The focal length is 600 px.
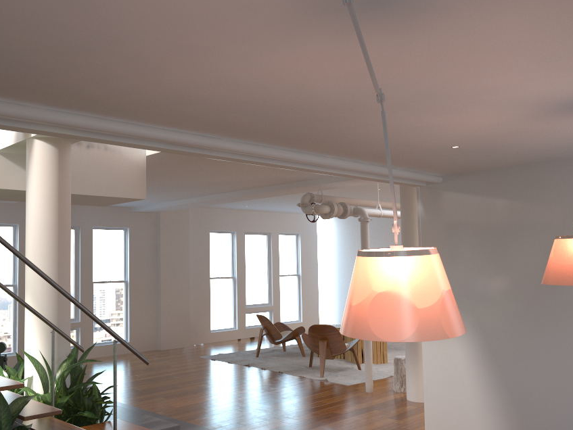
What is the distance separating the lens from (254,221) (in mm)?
13471

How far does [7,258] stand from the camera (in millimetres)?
9615

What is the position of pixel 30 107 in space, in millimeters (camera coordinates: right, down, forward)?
(-1179, -496, 2725)

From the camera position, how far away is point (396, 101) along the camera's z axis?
9.38 feet

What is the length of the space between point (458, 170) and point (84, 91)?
11.1ft

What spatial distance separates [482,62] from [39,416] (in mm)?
2651

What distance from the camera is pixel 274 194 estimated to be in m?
8.84

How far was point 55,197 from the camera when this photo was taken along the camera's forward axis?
4428 mm

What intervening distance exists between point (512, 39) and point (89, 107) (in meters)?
1.85

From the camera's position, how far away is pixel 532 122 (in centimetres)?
337

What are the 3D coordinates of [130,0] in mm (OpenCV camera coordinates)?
(-444, -610, 1697)

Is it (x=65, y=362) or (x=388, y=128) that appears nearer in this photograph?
(x=388, y=128)

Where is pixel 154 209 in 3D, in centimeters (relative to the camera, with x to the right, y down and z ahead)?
(-237, -10, 1071)

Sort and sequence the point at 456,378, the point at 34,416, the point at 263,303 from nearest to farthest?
the point at 34,416, the point at 456,378, the point at 263,303

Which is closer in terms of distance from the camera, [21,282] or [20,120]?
[20,120]

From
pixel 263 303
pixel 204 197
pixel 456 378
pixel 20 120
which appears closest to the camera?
pixel 20 120

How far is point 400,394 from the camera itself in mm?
7260

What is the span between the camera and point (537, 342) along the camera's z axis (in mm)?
4697

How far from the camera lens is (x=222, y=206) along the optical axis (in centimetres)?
1223

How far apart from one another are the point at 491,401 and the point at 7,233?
26.0 feet

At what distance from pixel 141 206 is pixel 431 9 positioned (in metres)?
9.55

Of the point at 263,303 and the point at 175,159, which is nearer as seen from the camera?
the point at 175,159

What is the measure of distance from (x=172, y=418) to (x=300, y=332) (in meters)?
4.87
